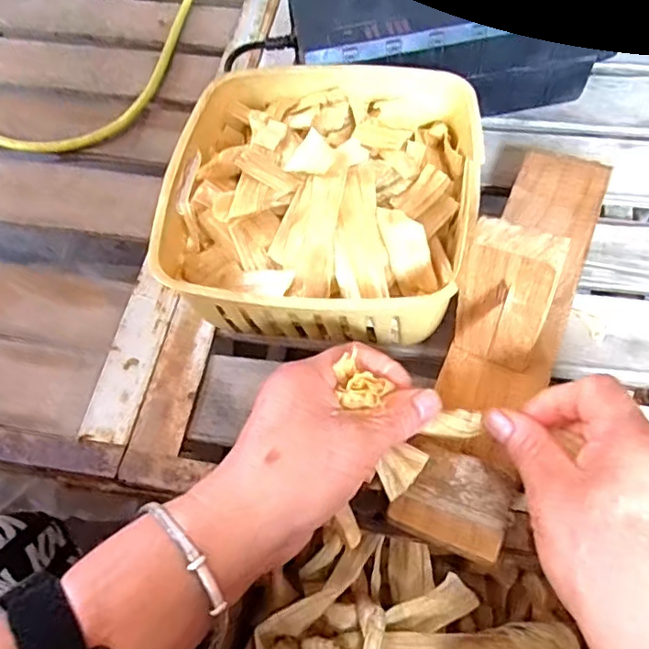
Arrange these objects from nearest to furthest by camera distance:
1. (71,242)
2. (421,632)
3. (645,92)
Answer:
(421,632) < (645,92) < (71,242)

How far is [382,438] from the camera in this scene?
0.911ft

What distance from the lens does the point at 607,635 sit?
0.219 meters

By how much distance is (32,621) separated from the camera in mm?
228

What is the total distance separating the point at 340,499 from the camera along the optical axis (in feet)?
0.885

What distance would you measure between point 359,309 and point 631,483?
0.154 m

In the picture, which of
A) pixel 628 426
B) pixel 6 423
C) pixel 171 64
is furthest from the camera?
pixel 171 64

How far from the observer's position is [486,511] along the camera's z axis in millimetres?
294

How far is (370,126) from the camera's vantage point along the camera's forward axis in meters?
0.386

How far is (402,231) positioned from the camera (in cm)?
33.6

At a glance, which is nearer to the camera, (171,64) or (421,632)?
(421,632)

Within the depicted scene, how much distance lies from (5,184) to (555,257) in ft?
1.360

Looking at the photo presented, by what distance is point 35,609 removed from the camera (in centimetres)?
23.0

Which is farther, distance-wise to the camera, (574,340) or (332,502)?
(574,340)

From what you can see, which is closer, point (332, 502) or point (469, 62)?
point (332, 502)

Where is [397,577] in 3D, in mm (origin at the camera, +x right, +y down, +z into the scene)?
(55, 192, 445)

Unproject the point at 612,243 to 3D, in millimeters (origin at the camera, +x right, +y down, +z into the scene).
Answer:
(196, -55, 400)

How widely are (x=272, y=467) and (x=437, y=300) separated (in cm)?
12.8

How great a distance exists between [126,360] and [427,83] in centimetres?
27.4

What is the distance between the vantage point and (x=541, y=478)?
26.1 cm

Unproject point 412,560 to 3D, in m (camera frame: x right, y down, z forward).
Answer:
(0.066, 0.177, 0.441)

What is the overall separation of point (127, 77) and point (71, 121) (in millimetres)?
66

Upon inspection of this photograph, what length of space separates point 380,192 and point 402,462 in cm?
16.9
